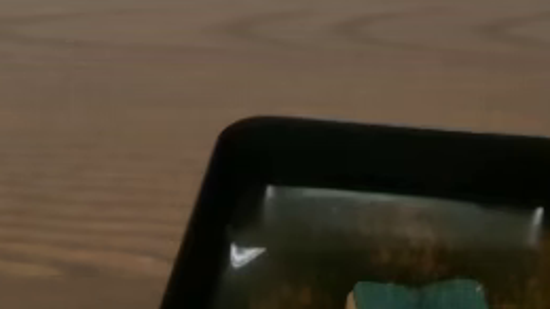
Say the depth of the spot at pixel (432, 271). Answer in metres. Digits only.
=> 0.324
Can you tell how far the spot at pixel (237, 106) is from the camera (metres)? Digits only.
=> 0.436
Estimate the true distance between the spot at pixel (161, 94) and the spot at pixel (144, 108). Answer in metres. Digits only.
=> 0.019
